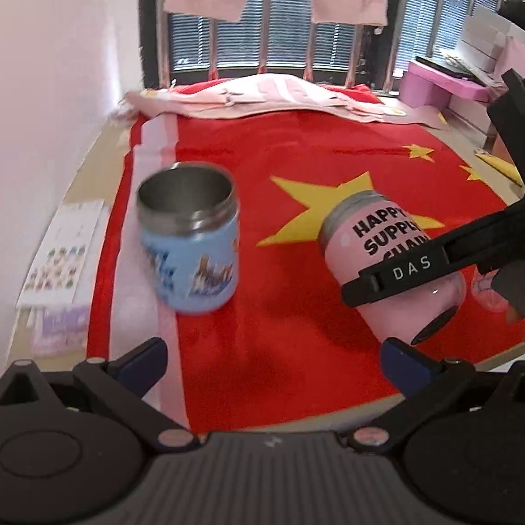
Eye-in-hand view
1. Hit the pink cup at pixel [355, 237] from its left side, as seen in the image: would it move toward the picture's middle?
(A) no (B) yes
(A)
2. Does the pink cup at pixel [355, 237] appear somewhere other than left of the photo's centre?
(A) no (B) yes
(B)
